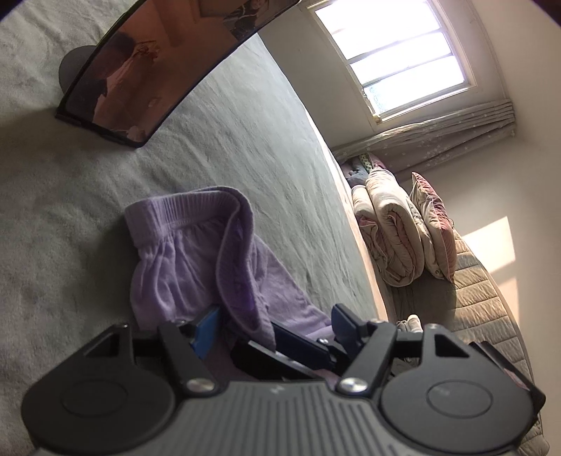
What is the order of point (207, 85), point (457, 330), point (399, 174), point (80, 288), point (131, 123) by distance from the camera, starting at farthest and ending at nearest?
point (399, 174)
point (457, 330)
point (207, 85)
point (131, 123)
point (80, 288)

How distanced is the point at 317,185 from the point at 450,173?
2326 mm

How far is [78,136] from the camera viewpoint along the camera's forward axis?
0.11 metres

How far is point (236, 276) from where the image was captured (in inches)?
6.59

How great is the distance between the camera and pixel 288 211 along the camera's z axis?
39.7cm

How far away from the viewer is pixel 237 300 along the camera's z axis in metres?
0.16

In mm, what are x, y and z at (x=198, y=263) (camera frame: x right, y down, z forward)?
(-49, 11, 160)

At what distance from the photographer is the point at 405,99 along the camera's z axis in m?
2.21

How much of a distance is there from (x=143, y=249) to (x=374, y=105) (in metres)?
2.86

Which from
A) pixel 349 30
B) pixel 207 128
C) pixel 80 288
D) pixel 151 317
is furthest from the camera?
pixel 349 30

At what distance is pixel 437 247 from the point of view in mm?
1219

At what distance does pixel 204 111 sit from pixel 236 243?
179 mm

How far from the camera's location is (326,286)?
1.399 feet

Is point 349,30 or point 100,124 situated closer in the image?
point 100,124

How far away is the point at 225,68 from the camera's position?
0.39 meters

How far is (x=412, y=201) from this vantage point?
151.8 cm

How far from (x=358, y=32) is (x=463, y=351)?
9.493 feet

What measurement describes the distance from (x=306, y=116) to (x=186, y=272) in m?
1.27

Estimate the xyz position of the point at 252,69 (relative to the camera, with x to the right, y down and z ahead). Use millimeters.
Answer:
(-64, -481, 593)

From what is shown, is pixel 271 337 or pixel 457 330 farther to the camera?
pixel 457 330

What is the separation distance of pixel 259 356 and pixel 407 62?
299.6 cm

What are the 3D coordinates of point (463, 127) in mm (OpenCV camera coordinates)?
(1913, -1220, 1974)

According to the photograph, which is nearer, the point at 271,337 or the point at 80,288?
the point at 80,288
